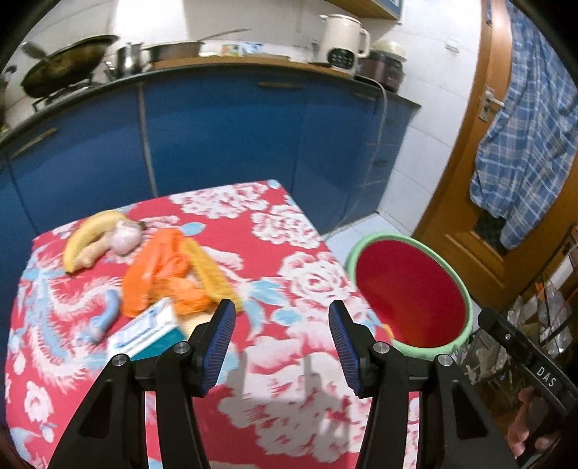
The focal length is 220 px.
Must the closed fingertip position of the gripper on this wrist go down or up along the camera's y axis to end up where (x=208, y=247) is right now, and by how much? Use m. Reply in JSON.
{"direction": "up", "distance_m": 0.034}

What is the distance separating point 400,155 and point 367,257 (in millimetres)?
1047

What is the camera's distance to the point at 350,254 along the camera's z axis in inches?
13.50

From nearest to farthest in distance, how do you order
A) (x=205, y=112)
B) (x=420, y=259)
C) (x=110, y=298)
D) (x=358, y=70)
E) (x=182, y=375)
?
(x=182, y=375)
(x=110, y=298)
(x=420, y=259)
(x=205, y=112)
(x=358, y=70)

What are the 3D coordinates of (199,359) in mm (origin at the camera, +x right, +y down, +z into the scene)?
(-31, 42, 71)

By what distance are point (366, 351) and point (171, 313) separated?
16.4 cm

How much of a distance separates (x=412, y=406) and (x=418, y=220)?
1.26 meters

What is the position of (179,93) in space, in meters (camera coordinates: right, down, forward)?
(-0.236, -0.345, 0.375)

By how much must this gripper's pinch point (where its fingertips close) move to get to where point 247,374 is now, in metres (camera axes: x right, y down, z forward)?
(-0.035, 0.087, 0.055)

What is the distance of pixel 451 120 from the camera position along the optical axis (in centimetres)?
75.8

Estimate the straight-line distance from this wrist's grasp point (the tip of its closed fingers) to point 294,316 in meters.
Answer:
0.12

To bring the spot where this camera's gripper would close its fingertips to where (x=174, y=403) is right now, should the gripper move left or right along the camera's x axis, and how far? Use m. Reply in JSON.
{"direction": "left", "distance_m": 0.032}

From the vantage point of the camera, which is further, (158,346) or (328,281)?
(328,281)

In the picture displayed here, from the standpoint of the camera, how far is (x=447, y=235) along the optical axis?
38.39 inches

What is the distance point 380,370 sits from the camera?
6.8 cm

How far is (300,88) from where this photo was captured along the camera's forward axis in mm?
532

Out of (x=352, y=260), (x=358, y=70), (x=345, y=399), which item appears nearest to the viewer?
(x=345, y=399)

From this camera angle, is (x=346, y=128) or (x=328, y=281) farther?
(x=346, y=128)

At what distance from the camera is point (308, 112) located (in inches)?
23.96

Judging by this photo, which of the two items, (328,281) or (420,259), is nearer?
(328,281)

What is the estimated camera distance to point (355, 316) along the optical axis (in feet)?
0.80

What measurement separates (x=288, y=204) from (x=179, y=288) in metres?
0.25

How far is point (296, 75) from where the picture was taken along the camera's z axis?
1.622 feet

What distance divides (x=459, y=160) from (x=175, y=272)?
3.934ft

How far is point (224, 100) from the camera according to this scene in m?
0.45

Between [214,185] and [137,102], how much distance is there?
329 millimetres

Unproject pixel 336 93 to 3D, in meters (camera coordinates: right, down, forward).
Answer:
(0.174, -0.516, 0.604)
